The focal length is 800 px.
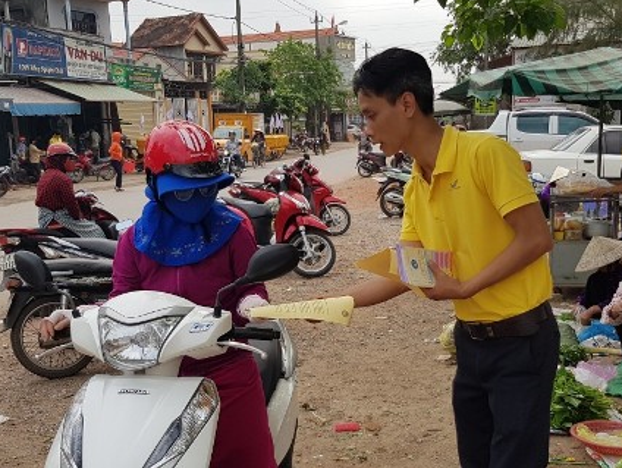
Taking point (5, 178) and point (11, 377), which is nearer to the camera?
point (11, 377)

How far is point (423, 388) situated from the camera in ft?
17.9

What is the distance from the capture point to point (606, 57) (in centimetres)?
855

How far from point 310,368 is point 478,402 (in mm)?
3460

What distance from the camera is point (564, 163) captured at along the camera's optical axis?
13372 millimetres

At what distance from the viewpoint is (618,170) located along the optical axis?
42.6 ft

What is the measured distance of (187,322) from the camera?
224cm

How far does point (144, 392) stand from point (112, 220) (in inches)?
233

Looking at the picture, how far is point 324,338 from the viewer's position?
6880mm

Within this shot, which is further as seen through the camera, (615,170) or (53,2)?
(53,2)

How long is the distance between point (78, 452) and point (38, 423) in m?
3.10

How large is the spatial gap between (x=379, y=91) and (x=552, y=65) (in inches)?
263

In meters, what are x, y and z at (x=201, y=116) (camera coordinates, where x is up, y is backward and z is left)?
(5.68, -39.54, 5.31)

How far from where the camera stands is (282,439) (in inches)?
119

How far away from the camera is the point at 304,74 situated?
5028cm

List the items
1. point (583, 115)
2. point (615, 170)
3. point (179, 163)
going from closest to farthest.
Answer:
point (179, 163) < point (615, 170) < point (583, 115)

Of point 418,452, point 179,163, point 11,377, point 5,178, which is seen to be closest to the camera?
point 179,163

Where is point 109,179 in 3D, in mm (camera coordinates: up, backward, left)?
(1711, -25916, 6440)

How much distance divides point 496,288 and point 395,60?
0.77m

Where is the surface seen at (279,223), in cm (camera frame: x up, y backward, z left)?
(11, -897, 35)

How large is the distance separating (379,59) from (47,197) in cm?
536

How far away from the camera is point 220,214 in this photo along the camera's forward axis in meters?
2.82

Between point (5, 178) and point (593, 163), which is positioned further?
point (5, 178)
